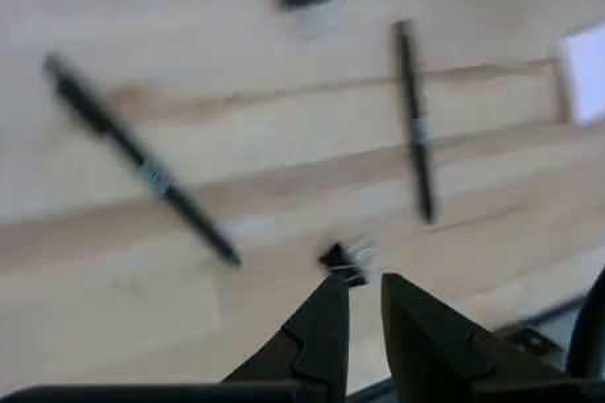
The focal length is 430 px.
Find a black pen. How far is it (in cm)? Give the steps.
Position in the image: (74, 91)
Endpoints: (45, 60), (236, 265)
Span in pixels = √((236 − 45)² + (265 − 60)²) = 280 px
Physical span ≈ 14.7 cm
Distance from the camera = focal length × physical span / span in pixels = 430 × 14.7 / 280 = 22.6 cm
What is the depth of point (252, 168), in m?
0.260
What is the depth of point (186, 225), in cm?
25.0
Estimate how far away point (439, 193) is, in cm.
32.7
